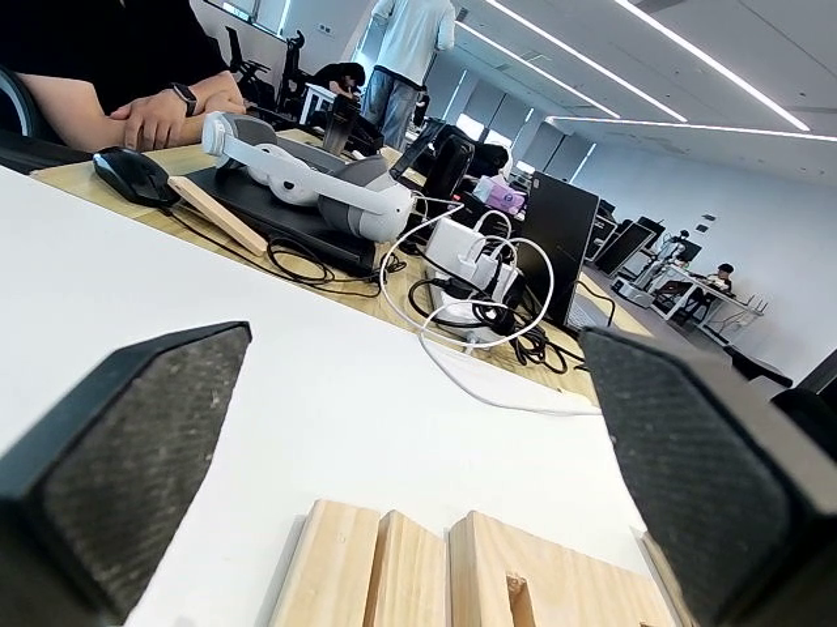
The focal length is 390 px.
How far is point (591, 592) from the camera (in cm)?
23.9
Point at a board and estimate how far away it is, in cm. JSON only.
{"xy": [549, 583], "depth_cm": 23.1}
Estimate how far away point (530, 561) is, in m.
0.238
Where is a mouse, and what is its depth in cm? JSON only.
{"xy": [130, 173], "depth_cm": 45.3}
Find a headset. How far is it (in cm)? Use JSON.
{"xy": [307, 170], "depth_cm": 52.9}
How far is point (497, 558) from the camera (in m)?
0.229
